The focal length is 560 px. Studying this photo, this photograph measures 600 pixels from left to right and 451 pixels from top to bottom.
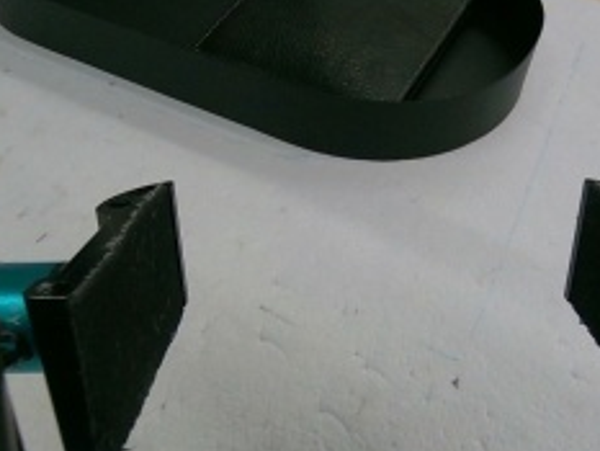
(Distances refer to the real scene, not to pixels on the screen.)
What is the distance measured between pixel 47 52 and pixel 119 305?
22.9 centimetres

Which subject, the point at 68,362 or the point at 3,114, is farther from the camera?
the point at 3,114

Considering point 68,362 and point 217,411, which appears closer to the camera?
point 68,362

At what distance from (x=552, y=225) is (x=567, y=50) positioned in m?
0.126

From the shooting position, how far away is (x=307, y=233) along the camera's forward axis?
0.205 meters

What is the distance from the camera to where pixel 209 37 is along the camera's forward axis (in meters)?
0.266

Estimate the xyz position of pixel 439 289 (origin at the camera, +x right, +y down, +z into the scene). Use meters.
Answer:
(0.048, 0.022, 0.190)

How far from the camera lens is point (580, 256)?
0.107 meters

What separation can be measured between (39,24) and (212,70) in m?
0.097

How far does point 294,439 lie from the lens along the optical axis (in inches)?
6.17

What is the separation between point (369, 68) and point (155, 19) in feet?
0.381

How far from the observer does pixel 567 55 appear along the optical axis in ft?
0.924

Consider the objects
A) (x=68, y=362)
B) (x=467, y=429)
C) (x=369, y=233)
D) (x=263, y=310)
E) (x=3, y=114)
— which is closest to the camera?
(x=68, y=362)

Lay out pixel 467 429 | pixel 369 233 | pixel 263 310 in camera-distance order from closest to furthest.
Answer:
pixel 467 429, pixel 263 310, pixel 369 233

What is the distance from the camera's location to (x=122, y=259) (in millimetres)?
89

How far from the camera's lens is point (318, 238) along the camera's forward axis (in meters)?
0.204

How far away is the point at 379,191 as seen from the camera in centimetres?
21.8

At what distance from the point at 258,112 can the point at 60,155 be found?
8.1cm

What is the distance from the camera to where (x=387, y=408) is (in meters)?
0.162

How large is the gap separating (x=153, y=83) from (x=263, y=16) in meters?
0.065

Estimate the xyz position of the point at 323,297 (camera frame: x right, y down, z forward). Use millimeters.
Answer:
(8, 24, 187)

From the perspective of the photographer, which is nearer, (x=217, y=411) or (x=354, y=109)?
(x=217, y=411)

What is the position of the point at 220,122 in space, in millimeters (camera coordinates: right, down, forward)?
(-34, -44, 244)
